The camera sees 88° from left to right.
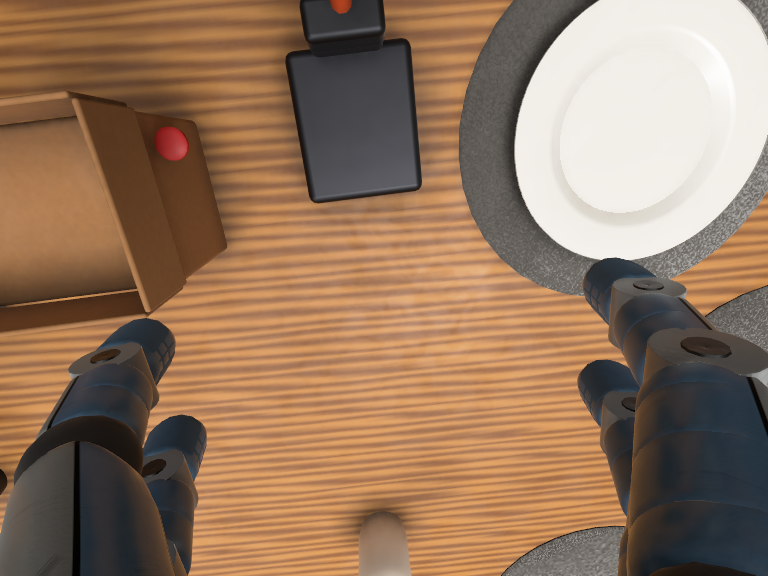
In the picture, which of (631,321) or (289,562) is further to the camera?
(289,562)

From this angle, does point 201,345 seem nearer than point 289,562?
Yes

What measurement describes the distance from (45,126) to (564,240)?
18.02 inches

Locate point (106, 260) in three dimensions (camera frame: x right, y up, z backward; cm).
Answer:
(-21.6, 2.1, -30.7)

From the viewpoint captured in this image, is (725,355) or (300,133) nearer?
(725,355)

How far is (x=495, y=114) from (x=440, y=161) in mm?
69

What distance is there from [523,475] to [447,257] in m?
0.344

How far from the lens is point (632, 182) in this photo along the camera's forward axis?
419 millimetres

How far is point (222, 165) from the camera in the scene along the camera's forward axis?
40.1cm

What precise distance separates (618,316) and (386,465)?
504mm

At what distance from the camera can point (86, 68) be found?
14.43 inches

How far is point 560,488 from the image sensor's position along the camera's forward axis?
1.875 ft

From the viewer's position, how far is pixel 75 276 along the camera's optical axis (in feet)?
1.016

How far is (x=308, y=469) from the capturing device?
1.756ft

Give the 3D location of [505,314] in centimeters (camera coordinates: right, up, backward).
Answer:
(14.6, -3.2, -47.4)

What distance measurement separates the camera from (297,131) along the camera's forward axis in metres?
0.359

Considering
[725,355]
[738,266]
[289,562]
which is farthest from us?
[289,562]

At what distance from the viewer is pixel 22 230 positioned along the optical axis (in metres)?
0.296

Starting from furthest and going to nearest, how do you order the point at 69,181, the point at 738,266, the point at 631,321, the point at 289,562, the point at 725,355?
the point at 289,562, the point at 738,266, the point at 69,181, the point at 631,321, the point at 725,355

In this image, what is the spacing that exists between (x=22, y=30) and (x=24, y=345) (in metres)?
0.325

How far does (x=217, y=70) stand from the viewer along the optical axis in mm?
373

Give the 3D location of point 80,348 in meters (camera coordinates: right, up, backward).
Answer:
(-0.352, -0.070, -0.459)

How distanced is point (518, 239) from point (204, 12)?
0.377 m
